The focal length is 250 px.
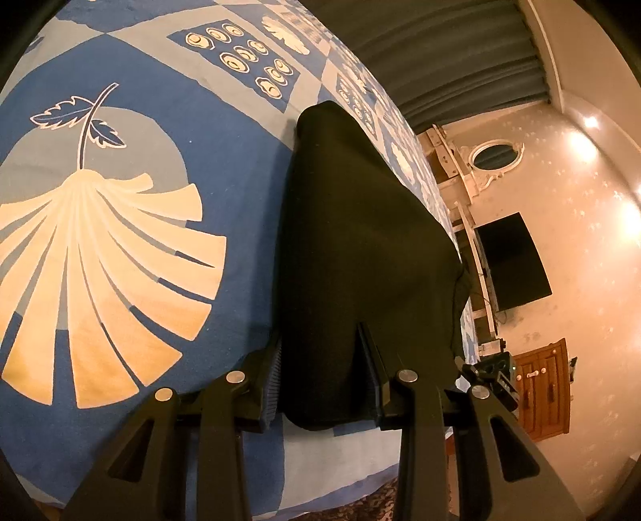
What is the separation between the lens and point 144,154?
0.088m

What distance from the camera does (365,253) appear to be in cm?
14.4

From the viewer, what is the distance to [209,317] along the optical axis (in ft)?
0.319

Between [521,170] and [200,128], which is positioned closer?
[200,128]

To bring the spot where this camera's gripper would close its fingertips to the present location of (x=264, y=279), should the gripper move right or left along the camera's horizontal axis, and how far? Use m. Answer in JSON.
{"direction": "left", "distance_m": 0.030}

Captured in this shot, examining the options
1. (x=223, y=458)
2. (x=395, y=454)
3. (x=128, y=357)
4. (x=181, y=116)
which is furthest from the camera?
(x=395, y=454)

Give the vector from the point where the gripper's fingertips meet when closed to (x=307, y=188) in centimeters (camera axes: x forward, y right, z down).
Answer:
(0.9, -0.8, -8.1)

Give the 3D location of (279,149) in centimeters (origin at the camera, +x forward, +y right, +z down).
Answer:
(17.6, -3.3, -9.3)

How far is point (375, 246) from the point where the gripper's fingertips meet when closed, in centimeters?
6.4

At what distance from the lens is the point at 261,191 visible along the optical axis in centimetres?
14.6

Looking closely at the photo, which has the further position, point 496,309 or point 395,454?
point 496,309

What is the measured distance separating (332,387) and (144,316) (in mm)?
83

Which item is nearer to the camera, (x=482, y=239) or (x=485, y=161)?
(x=482, y=239)

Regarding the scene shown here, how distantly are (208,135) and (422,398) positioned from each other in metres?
0.169

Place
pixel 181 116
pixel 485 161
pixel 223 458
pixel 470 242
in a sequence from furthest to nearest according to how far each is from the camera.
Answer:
pixel 485 161, pixel 470 242, pixel 181 116, pixel 223 458

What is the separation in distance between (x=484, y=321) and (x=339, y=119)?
195.3 centimetres

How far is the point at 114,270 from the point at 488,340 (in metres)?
2.106

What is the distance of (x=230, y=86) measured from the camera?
152 millimetres

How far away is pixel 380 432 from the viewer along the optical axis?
0.538ft

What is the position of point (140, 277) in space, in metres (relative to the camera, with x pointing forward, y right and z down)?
(0.077, -0.071, 0.004)

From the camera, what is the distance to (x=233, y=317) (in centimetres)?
10.7

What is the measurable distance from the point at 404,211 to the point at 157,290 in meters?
0.199

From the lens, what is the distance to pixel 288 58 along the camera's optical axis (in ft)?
0.873

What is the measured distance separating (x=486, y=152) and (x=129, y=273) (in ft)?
11.630

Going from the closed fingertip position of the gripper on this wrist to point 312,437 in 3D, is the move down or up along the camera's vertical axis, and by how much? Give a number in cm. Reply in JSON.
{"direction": "down", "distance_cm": 6.2}

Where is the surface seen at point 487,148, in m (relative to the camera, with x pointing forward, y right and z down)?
(2.403, 2.187, -1.558)

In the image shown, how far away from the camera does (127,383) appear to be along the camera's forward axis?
0.060 metres
